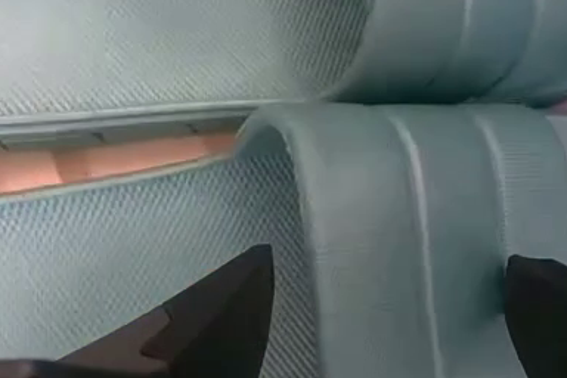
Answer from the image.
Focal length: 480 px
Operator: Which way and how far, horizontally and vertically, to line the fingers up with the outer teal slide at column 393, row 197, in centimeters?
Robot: right by 0.0, up by 1.7
